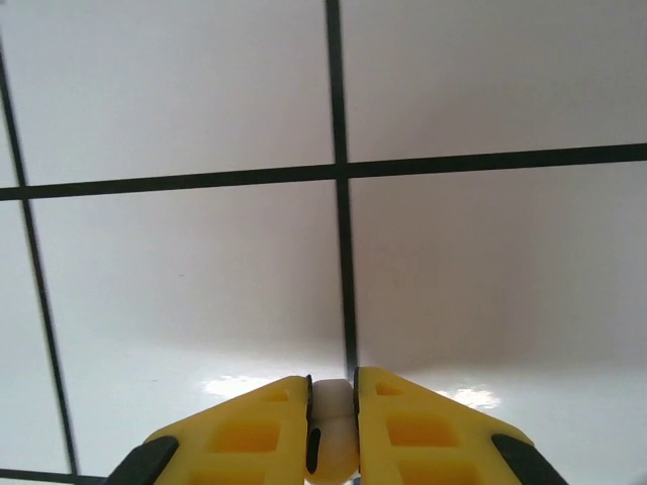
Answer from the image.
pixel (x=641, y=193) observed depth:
93 millimeters.
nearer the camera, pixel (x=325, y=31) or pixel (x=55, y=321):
Pixel (x=325, y=31).
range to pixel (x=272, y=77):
104 millimeters.
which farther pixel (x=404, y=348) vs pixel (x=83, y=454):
Pixel (x=83, y=454).
